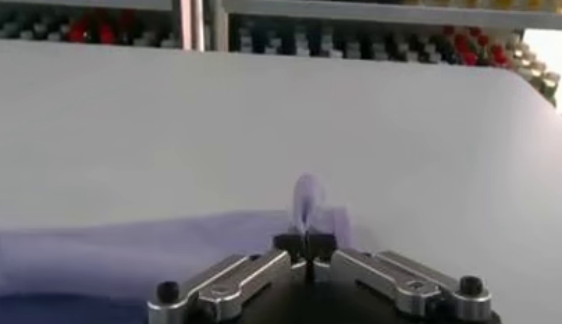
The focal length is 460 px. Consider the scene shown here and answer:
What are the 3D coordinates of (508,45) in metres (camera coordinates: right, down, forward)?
(0.654, -0.336, 1.289)

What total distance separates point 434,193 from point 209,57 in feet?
1.062

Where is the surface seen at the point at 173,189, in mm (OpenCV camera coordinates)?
(-80, 20, 348)

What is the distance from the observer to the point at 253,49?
1.223 m

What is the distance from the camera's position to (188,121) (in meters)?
0.430

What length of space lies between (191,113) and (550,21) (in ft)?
3.223

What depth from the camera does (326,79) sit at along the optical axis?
1.715 feet

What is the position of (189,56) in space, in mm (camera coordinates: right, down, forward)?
(-109, -127, 553)

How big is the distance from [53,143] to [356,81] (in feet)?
1.042

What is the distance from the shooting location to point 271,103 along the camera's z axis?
0.468m

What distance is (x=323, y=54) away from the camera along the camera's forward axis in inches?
45.23

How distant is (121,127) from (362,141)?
0.218 m

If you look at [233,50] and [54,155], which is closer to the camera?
[54,155]

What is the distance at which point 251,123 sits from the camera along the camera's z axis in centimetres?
43.3

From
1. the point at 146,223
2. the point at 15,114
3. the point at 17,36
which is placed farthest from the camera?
the point at 17,36

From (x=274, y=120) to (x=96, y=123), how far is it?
0.162 metres

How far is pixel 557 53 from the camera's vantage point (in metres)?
1.587

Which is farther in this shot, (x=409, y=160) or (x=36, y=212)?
(x=409, y=160)

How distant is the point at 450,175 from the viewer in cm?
37.9

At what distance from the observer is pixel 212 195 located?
34.4 centimetres

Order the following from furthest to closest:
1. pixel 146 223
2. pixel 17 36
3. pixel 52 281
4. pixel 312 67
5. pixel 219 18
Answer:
pixel 17 36 → pixel 219 18 → pixel 312 67 → pixel 146 223 → pixel 52 281

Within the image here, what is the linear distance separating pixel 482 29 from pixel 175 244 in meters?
1.242

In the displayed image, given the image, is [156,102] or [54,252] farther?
[156,102]
